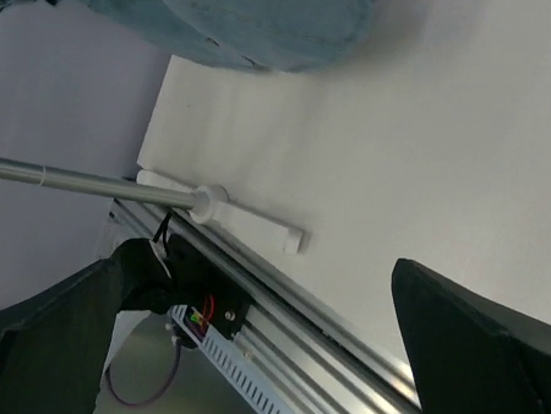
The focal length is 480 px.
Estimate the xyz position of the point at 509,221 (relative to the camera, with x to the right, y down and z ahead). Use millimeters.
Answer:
(205, 12, 425)

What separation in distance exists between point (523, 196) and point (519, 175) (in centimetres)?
1.9

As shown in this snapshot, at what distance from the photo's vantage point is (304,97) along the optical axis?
1.982 feet

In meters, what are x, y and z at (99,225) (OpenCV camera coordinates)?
(-0.338, 0.036, 0.909)

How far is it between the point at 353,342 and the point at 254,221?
19.4cm

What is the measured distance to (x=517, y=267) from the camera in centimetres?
41.7

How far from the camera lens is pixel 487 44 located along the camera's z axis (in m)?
0.455

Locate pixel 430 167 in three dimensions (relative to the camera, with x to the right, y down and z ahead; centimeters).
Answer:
(15.4, -4.0, 48.1)

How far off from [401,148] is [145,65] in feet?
1.709

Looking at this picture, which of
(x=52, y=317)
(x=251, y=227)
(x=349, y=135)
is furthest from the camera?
(x=251, y=227)

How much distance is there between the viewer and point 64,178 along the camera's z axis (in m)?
0.518

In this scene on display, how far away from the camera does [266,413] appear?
1.934ft

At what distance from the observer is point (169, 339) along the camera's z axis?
73.8 centimetres

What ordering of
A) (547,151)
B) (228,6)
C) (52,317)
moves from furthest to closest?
(547,151) > (228,6) > (52,317)

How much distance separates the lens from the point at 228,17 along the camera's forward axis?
390 millimetres

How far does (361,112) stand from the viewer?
54.3 cm

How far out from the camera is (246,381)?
61.7cm

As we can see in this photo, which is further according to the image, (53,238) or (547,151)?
(53,238)

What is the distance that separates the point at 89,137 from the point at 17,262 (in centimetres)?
25.6

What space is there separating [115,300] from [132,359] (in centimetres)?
72.2

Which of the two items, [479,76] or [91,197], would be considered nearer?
[479,76]

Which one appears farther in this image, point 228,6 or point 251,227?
point 251,227

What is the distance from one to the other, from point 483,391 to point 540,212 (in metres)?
0.369
